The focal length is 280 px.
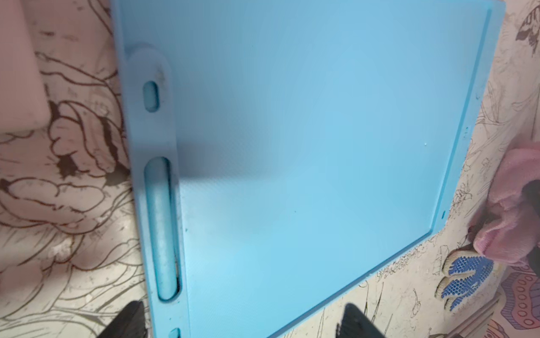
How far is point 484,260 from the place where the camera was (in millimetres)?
407

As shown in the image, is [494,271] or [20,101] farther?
[494,271]

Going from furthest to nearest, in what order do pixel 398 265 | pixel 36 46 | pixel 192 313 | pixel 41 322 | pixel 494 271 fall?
pixel 494 271 > pixel 398 265 > pixel 192 313 > pixel 41 322 > pixel 36 46

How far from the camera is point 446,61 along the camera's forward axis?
205mm

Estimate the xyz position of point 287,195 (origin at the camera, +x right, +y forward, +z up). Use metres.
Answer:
(0.008, 0.151, -0.012)

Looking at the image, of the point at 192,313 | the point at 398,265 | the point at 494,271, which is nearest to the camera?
the point at 192,313

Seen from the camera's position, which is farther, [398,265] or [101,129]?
[398,265]

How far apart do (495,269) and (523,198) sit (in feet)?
0.75

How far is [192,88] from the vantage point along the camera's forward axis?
0.335 feet

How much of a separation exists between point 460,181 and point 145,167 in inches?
11.97

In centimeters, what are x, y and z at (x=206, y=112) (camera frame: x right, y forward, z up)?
(-2.5, 10.9, 2.1)

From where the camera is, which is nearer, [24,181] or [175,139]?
[24,181]

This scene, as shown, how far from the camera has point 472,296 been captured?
1.611 ft

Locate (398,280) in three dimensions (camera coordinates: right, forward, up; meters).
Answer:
(0.118, 0.282, -0.096)

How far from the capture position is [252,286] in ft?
0.52

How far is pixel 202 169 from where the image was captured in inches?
4.56

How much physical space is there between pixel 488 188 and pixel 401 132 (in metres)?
0.23

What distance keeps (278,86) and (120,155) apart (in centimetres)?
7.0

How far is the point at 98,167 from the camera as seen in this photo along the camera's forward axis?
0.09 m

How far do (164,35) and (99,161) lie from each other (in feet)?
0.15

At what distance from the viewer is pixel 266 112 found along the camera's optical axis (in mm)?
126

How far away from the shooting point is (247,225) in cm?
14.1

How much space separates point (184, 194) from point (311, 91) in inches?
2.92
